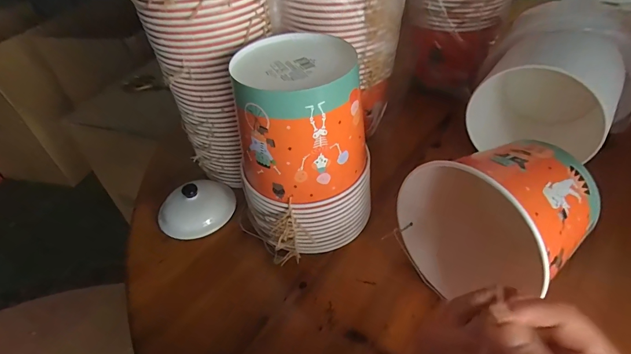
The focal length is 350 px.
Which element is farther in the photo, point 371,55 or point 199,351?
point 371,55

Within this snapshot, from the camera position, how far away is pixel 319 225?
0.420 metres

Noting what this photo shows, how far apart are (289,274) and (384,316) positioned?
121 mm

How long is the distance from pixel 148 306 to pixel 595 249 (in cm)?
52.7

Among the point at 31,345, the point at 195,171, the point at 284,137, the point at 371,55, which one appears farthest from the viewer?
the point at 31,345

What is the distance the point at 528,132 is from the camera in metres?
0.581

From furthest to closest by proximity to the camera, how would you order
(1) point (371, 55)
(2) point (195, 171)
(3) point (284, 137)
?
(2) point (195, 171) → (1) point (371, 55) → (3) point (284, 137)

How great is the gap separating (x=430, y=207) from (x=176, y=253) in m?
0.322

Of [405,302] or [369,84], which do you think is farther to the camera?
[369,84]

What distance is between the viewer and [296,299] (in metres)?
0.408

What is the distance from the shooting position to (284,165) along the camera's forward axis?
0.363 meters

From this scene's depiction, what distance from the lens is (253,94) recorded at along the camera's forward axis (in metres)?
0.332

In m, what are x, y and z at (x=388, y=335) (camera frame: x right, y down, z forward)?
(0.077, 0.169, 0.375)

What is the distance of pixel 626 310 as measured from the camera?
364 millimetres

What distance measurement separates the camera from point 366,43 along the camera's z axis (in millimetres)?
453

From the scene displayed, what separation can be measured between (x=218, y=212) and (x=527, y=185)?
379mm

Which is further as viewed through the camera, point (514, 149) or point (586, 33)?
point (586, 33)

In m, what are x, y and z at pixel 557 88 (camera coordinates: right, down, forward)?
(0.367, -0.134, 0.538)

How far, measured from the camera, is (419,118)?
2.188ft

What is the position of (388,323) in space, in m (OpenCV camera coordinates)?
(0.080, 0.160, 0.385)

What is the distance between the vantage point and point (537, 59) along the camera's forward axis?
0.489 meters

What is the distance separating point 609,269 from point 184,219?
52.3cm

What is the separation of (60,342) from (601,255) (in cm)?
140.9
